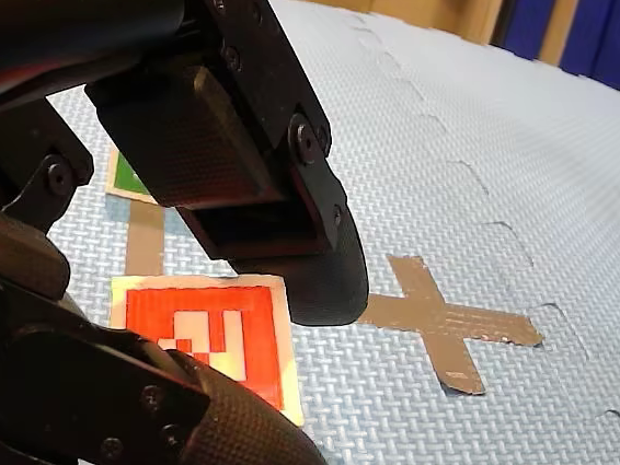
estimated depth of the surface at (593, 53) (mm) ... 2639
estimated depth of the surface at (370, 167) (mm) ... 314
estimated depth of the surface at (309, 220) (mm) ... 131
